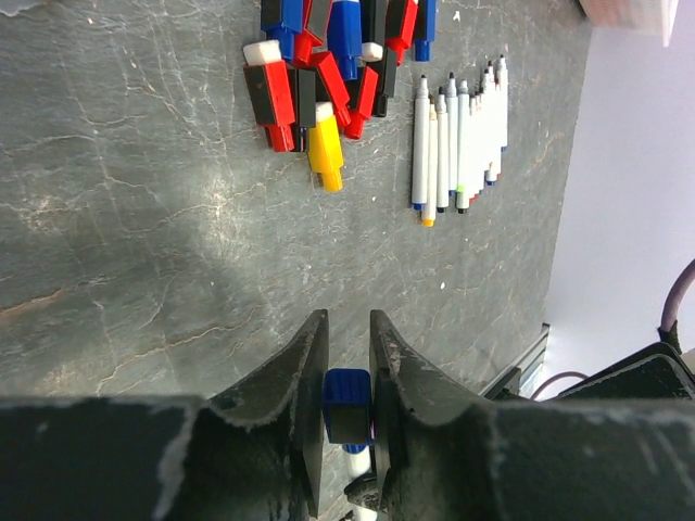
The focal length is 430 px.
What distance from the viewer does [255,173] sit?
0.582 ft

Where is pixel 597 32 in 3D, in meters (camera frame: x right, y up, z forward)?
(0.405, 0.380, 0.698)

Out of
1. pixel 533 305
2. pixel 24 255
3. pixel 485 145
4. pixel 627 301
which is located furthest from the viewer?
pixel 627 301

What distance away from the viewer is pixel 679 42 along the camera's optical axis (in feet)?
2.099

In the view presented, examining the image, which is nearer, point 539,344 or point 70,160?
point 70,160

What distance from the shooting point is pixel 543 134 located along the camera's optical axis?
1.763 feet

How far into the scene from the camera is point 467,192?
343 millimetres

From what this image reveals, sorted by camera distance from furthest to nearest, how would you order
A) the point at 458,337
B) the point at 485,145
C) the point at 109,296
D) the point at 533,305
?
the point at 533,305 > the point at 458,337 > the point at 485,145 > the point at 109,296

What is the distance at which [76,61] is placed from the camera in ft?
0.390

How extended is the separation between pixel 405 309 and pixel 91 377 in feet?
0.697

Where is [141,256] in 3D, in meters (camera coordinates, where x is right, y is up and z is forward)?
(-0.073, 0.001, 0.144)

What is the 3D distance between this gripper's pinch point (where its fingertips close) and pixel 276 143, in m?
0.078

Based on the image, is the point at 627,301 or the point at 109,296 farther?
the point at 627,301

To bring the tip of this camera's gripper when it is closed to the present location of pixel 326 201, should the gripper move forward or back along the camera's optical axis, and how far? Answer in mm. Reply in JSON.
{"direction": "forward", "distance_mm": 69}

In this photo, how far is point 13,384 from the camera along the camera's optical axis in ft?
0.394

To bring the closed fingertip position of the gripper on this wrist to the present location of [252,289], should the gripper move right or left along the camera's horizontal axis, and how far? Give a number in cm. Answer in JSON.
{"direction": "left", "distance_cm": 4.3}

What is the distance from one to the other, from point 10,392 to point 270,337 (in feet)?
0.331

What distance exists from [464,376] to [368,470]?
1.079ft

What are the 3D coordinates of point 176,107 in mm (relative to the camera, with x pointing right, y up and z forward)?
(-61, 52, 145)

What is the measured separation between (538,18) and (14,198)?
0.498 m

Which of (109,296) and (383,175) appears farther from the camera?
(383,175)

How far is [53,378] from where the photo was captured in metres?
0.128

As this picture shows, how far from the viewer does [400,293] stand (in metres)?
0.299

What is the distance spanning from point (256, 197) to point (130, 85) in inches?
2.48

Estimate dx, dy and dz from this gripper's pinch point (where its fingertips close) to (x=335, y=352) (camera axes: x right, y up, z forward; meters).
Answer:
(-0.009, -0.035, 0.098)

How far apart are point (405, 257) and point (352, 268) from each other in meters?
0.062

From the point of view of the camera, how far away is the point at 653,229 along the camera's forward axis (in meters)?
0.683
